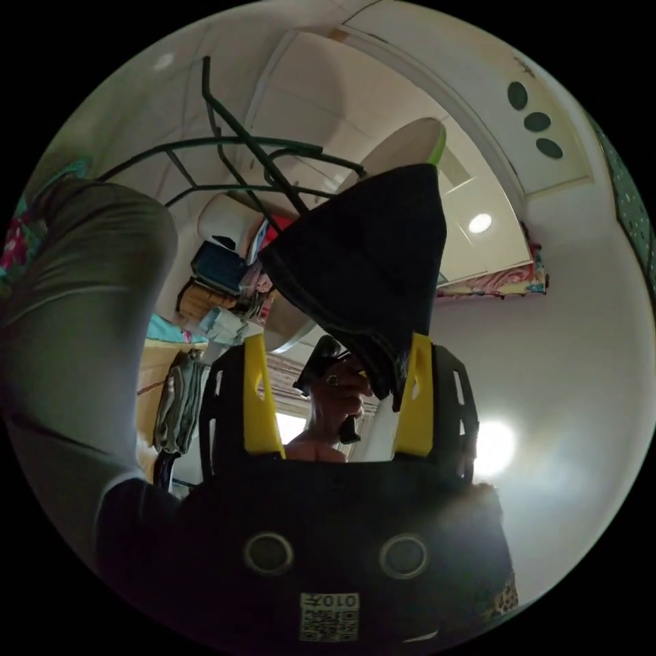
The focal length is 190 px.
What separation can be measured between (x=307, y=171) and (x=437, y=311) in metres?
2.366

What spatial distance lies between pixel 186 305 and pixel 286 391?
167.9 centimetres

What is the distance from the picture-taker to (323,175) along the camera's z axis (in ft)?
3.450

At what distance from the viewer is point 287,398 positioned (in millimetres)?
2623

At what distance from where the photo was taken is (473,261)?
4.414 feet

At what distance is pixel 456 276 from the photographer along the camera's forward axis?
1661 millimetres

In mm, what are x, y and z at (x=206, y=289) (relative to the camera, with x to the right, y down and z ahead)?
(-1255, -462, 1670)

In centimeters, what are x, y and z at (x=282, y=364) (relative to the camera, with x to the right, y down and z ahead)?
(-64.9, 40.0, 254.9)

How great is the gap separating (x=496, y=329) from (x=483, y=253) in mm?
958

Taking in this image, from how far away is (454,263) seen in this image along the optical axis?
4.892ft

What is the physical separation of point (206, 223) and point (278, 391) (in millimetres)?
2165

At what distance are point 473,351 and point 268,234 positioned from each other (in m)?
2.456

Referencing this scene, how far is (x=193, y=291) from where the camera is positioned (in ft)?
5.246

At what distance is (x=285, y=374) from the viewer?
2.494 m

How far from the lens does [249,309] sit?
79.95 inches

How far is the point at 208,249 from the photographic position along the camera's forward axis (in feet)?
4.937

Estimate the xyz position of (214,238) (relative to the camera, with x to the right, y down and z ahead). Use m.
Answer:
(-1.000, -0.835, 1.364)
